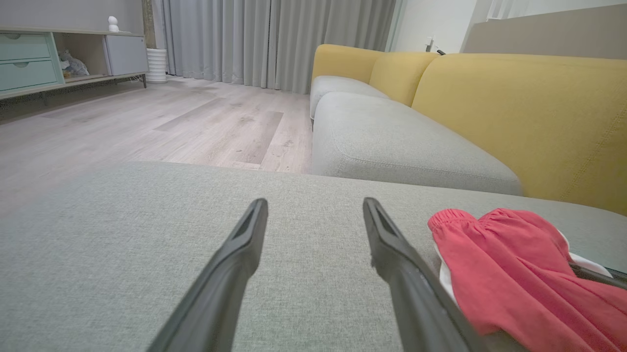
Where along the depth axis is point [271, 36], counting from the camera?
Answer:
10.2 ft
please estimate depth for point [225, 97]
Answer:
8.3 ft
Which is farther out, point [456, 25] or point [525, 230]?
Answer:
Point [456, 25]
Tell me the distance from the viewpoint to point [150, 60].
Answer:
8.2 ft
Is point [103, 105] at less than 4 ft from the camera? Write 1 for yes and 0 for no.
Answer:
0
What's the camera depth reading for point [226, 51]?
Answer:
10.4 ft
